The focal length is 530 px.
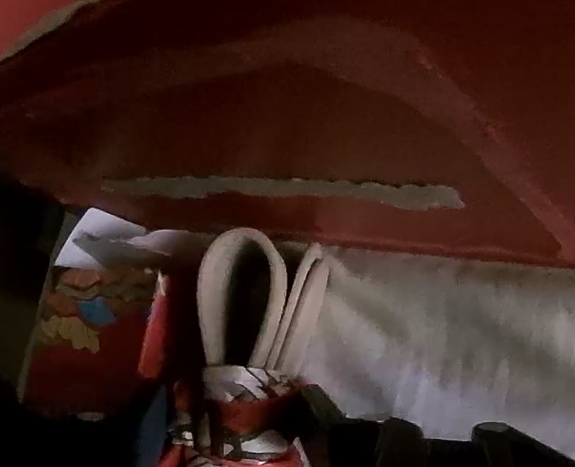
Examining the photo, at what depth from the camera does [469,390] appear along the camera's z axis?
139 mm

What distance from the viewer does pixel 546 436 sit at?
122 mm

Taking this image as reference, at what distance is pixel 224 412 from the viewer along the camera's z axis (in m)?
0.12

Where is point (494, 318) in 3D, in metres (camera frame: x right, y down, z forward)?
(0.059, 0.023, 0.141)

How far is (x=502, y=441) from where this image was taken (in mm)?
80

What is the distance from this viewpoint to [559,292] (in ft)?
0.44

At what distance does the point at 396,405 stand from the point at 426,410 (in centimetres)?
1.0

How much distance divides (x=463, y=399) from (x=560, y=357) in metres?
0.03

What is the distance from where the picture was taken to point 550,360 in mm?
127

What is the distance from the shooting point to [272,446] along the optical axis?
0.12 metres

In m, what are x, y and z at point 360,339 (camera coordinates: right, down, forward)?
(0.023, 0.033, 0.166)

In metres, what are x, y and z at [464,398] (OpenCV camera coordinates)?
(0.051, 0.046, 0.140)

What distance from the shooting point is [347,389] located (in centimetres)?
16.4

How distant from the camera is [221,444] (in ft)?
0.38
